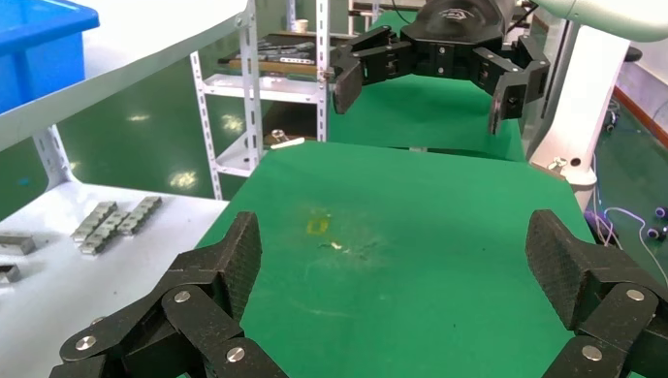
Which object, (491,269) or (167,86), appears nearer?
(491,269)

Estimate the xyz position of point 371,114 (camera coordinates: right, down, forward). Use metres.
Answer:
(0.133, -0.255, 1.457)

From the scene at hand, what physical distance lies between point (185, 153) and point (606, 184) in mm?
2531

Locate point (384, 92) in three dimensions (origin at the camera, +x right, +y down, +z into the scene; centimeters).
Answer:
(17.1, -32.1, 140.6)

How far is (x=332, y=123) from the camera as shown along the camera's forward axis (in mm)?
1505

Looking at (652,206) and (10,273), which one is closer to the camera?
(10,273)

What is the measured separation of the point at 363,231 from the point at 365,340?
0.199 metres

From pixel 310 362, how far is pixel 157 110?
2963mm

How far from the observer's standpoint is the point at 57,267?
2.358 ft

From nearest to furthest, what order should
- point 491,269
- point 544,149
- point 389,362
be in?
point 389,362
point 491,269
point 544,149

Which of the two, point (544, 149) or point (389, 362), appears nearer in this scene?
point (389, 362)

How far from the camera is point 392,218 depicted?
674mm

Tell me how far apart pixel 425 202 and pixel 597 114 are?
1.364 m

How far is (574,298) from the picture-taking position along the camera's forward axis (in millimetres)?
118

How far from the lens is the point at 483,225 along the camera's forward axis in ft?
2.182

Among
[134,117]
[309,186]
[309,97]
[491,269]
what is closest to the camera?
[491,269]

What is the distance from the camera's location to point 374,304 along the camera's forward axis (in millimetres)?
525

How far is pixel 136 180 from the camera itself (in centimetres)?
231.1

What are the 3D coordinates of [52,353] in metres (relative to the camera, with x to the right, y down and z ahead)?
(-0.373, 0.220, 0.581)

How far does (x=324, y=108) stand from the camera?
1.445m

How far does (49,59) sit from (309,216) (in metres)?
0.402

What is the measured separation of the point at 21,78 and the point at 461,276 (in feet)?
1.691

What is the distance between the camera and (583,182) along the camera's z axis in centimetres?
178.1
